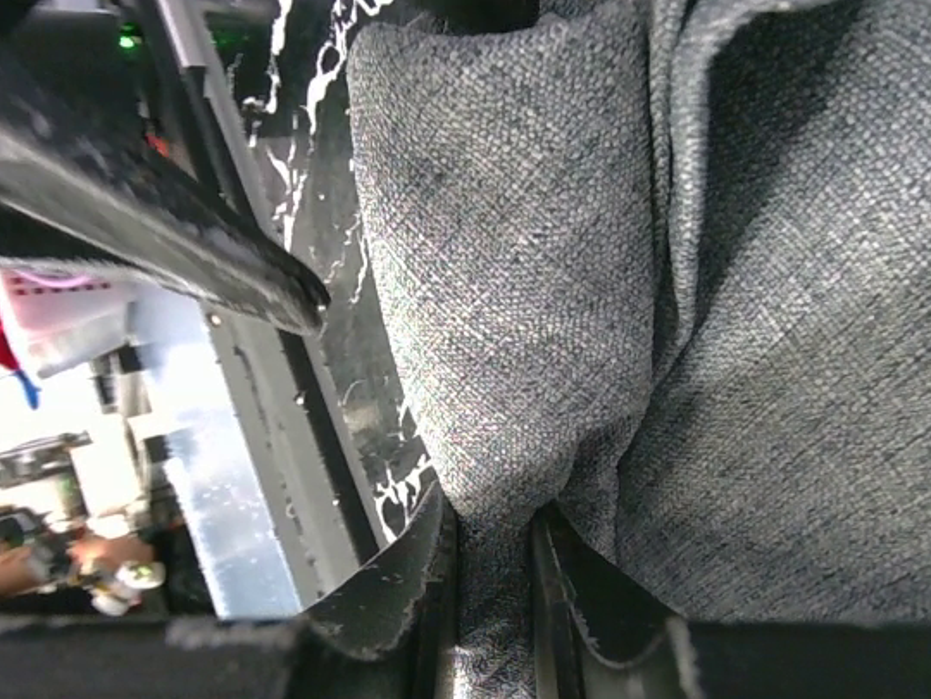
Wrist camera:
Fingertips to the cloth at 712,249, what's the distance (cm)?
roughly 7.0 cm
